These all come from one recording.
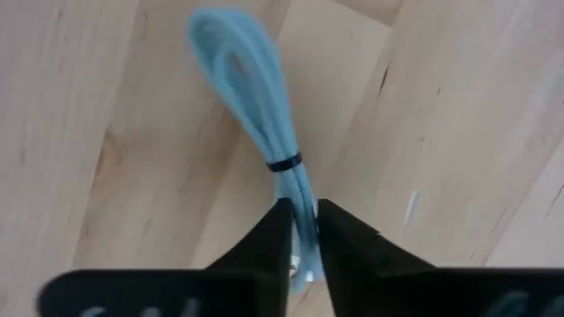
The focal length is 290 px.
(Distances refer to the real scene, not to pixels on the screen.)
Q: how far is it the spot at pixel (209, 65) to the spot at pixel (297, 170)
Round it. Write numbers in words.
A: Five centimetres
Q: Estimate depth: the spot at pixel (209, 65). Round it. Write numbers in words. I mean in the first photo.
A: Ten centimetres
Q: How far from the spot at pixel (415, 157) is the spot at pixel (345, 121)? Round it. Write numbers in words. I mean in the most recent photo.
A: Four centimetres
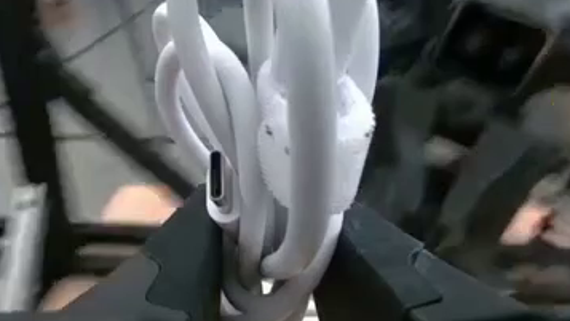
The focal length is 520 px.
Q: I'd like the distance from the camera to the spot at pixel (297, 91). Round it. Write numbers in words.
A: Seven centimetres
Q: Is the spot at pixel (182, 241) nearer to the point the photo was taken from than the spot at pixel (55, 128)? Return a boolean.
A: True
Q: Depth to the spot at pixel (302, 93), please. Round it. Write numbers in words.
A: Seven centimetres
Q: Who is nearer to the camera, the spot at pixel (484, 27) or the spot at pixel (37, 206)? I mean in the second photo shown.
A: The spot at pixel (484, 27)
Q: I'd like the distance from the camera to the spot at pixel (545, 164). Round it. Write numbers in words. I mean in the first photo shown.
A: Thirteen centimetres
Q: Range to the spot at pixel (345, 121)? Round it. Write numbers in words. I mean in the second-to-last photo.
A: Twelve centimetres
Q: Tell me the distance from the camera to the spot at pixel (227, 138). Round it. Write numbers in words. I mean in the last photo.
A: Nine centimetres
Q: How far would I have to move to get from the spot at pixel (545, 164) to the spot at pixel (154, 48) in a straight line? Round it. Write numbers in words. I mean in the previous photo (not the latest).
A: Eighteen centimetres
